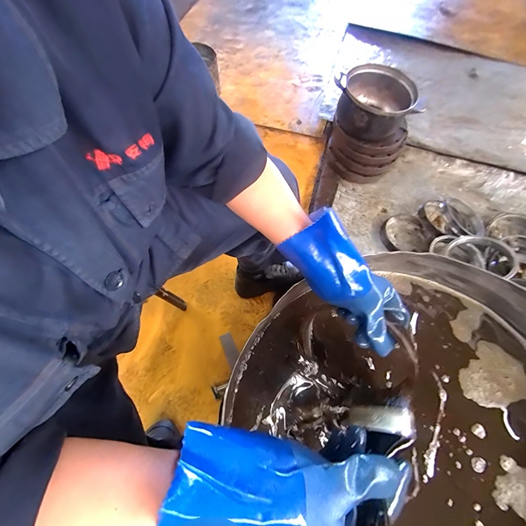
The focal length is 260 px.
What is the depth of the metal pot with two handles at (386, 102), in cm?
83.8
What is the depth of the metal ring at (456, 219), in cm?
90.2
